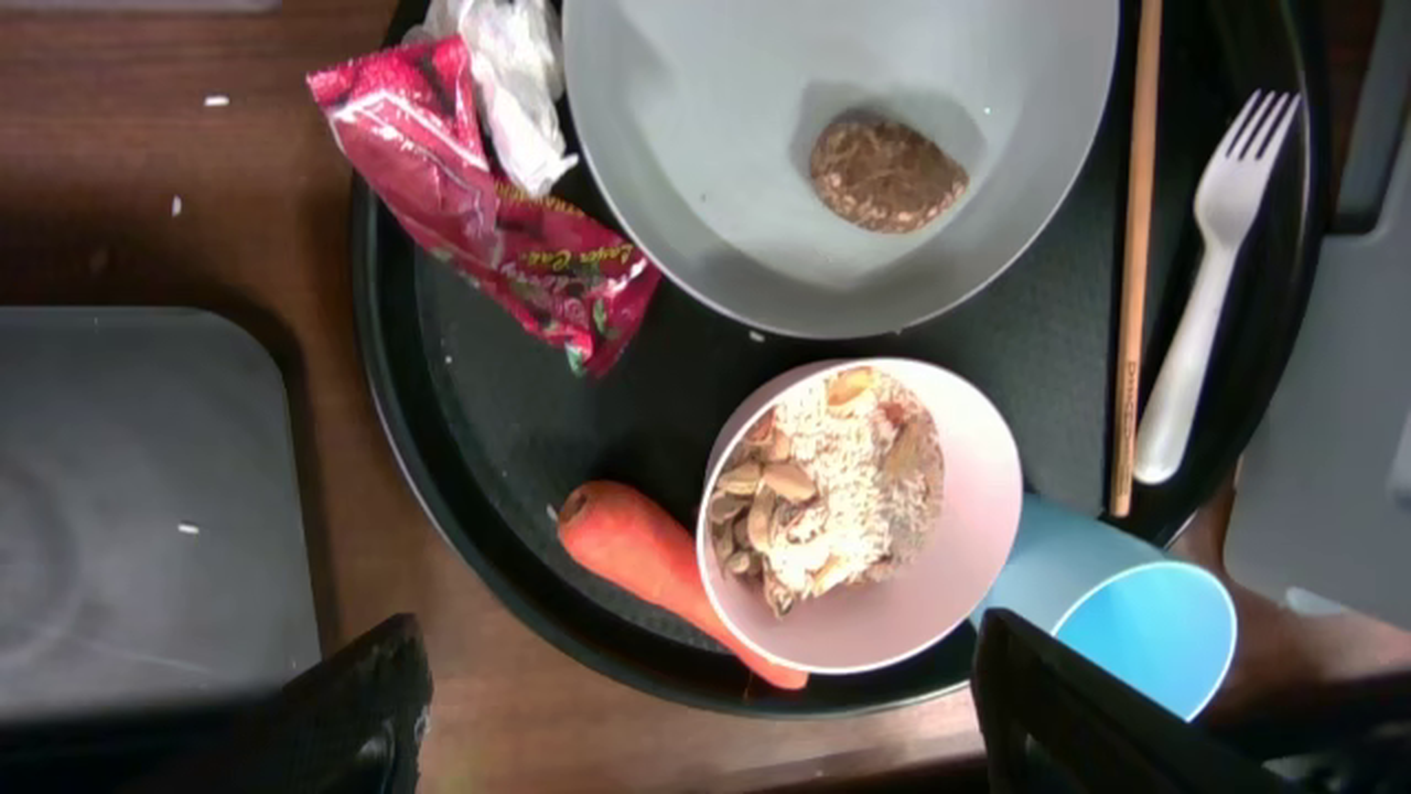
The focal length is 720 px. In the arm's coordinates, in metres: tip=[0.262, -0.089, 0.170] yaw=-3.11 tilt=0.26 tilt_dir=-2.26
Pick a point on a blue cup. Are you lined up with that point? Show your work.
Blue cup: at (1129, 605)
Where the gripper would land: (622, 362)
Error right in the image ~ 0.194 m
Error up in the image ~ -0.092 m
Image right, in the arm's axes = (cos(yaw), sin(yaw)) = (cos(-3.11), sin(-3.11)) = (-1.000, -0.032)
Image up, in the arm's axes = (-sin(yaw), cos(yaw)) = (0.032, -1.000)
Move = error right * image right + error up * image up = 0.194 * (-1.000, -0.032) + (-0.092) * (0.032, -1.000) = (-0.197, 0.086) m
Target = tip + move = (0.262, -0.089) + (-0.197, 0.086) = (0.065, -0.003) m
Distance to move = sqrt((-0.197)**2 + 0.086**2) = 0.215 m
Lined up (within 0.02 m)? 0.215 >= 0.02, so no
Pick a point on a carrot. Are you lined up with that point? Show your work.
Carrot: at (620, 537)
Where the gripper would land: (622, 362)
Error right in the image ~ -0.004 m
Error up in the image ~ -0.055 m
Image right, in the arm's axes = (cos(yaw), sin(yaw)) = (cos(-3.11), sin(-3.11)) = (-1.000, -0.032)
Image up, in the arm's axes = (-sin(yaw), cos(yaw)) = (0.032, -1.000)
Move = error right * image right + error up * image up = -0.004 * (-1.000, -0.032) + (-0.055) * (0.032, -1.000) = (0.002, 0.055) m
Target = tip + move = (0.262, -0.089) + (0.002, 0.055) = (0.264, -0.034) m
Distance to move = sqrt(0.002**2 + 0.055**2) = 0.055 m
Lined up (within 0.02 m)? 0.055 >= 0.02, so no
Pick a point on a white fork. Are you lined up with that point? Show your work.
White fork: at (1242, 164)
Where the gripper would land: (622, 362)
Error right in the image ~ 0.243 m
Error up in the image ~ 0.076 m
Image right, in the arm's axes = (cos(yaw), sin(yaw)) = (cos(-3.11), sin(-3.11)) = (-1.000, -0.032)
Image up, in the arm's axes = (-sin(yaw), cos(yaw)) = (0.032, -1.000)
Move = error right * image right + error up * image up = 0.243 * (-1.000, -0.032) + 0.076 * (0.032, -1.000) = (-0.241, -0.084) m
Target = tip + move = (0.262, -0.089) + (-0.241, -0.084) = (0.021, -0.173) m
Distance to move = sqrt((-0.241)**2 + (-0.084)**2) = 0.255 m
Lined up (within 0.02 m)? 0.255 >= 0.02, so no
